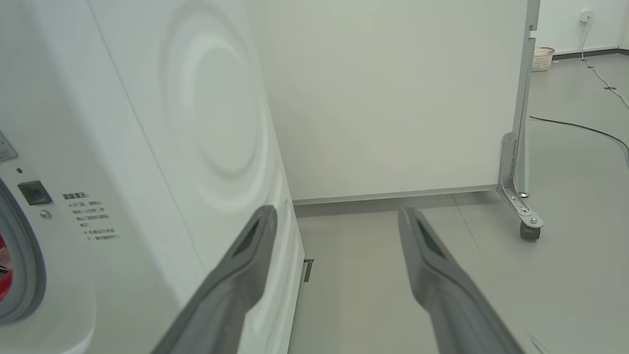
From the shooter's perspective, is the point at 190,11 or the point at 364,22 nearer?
the point at 190,11

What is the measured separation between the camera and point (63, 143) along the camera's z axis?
228 mm

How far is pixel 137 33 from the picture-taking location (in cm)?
28.8

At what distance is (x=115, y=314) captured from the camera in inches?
11.89

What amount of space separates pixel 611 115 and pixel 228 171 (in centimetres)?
190.1

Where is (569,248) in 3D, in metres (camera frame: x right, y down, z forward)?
(0.633, 0.175, 0.720)

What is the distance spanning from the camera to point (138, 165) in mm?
263

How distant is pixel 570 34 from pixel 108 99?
379.1 centimetres

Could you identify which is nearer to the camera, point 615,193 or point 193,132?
point 193,132

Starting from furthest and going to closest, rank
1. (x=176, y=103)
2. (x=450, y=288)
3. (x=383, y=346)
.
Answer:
1. (x=383, y=346)
2. (x=176, y=103)
3. (x=450, y=288)

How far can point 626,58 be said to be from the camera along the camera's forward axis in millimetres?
2479

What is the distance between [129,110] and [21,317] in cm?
30.5

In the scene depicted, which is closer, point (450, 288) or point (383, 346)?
point (450, 288)

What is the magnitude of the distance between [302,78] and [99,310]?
685 millimetres

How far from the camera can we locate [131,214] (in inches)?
9.84

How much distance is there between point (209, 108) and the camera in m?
0.406

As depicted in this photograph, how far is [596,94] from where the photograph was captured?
1.787 meters

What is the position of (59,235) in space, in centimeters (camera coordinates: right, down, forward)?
(-23.5, 5.3, 28.7)

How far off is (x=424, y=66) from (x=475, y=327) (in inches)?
32.51

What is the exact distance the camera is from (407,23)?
0.757 metres

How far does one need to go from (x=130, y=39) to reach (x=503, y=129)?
33.84 inches

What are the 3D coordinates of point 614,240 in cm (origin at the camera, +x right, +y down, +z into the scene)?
(75.2, 15.4, 71.4)

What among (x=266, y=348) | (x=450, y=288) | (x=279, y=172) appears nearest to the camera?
(x=450, y=288)
